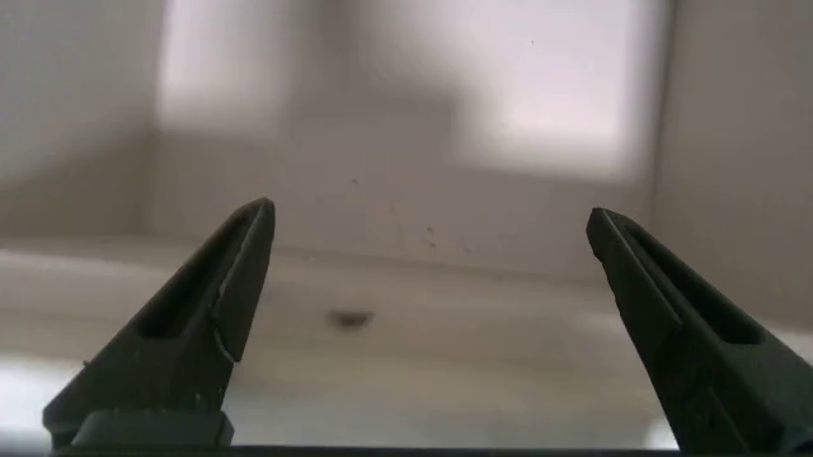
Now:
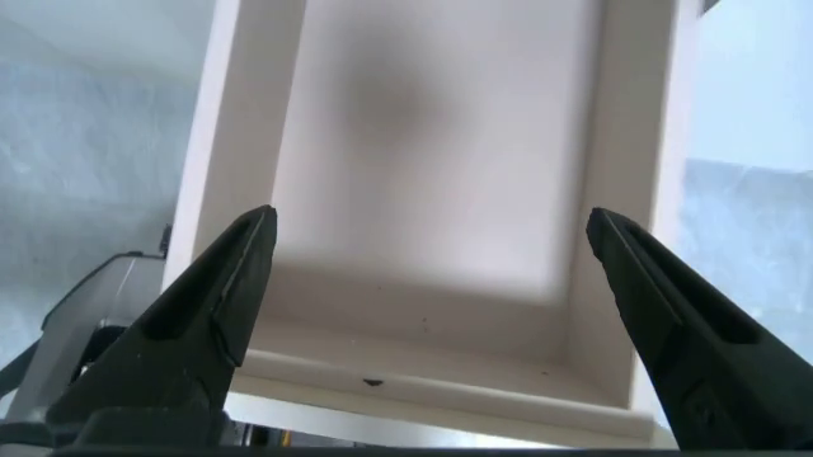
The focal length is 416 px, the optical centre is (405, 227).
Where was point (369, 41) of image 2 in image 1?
[287, 37]
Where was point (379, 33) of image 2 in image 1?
[304, 23]
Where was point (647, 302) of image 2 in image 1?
on the gripper
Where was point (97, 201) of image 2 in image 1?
out of view
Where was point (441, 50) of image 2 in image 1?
[409, 52]
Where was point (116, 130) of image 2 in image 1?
out of view
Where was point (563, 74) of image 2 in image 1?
[607, 93]
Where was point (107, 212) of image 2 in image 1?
out of view
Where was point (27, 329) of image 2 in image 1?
out of view
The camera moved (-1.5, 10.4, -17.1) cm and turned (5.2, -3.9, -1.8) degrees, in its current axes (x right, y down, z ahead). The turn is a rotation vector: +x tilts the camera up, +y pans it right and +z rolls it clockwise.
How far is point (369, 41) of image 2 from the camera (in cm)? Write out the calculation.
Match in image 1: (287, 37)
Lens distortion: small
Without the rotation = (287, 37) rotated by (-5.2, 3.9, 1.8) degrees = (326, 81)
Parallax in x = 326 − 369 = -43 px
Pixels from centre = 326 − 405 = -79 px
Depth = (focal length × move right − pixels from centre × move ahead) ÷ parallax = (416 × (-1.5) − (-79) × (-17.1)) ÷ (-43) = (-624 − 1350.9) ÷ (-43) = -1974.9 ÷ (-43) = 45.9 cm
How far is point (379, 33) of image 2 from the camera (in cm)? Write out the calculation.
Match in image 1: (304, 23)
Lens distortion: small
Without the rotation = (304, 23) rotated by (-5.2, 3.9, 1.8) degrees = (342, 68)
Parallax in x = 342 − 379 = -37 px
Pixels from centre = 342 − 405 = -63 px
Depth = (focal length × move right − pixels from centre × move ahead) ÷ parallax = (416 × (-1.5) − (-63) × (-17.1)) ÷ (-37) = (-624 − 1077.3) ÷ (-37) = -1701.3 ÷ (-37) = 46.0 cm
